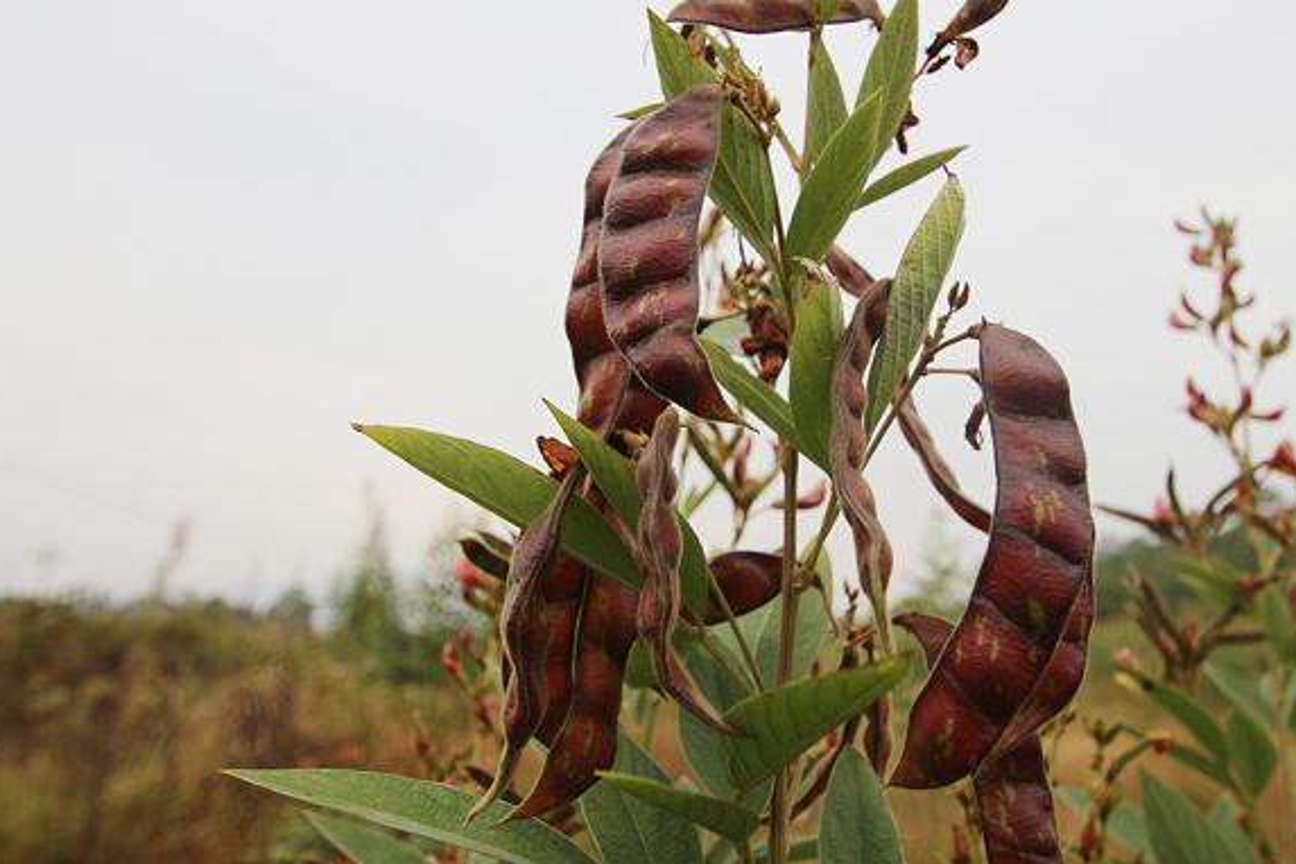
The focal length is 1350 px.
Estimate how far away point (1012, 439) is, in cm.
20.6
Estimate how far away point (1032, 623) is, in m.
0.197
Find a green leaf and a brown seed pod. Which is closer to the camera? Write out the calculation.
Green leaf: pixel (437, 819), depth ≈ 23.0 cm
Brown seed pod: pixel (1009, 566), depth ≈ 19.8 cm
Depths: 19.8 < 23.0
Answer: brown seed pod
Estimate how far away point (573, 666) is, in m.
0.225
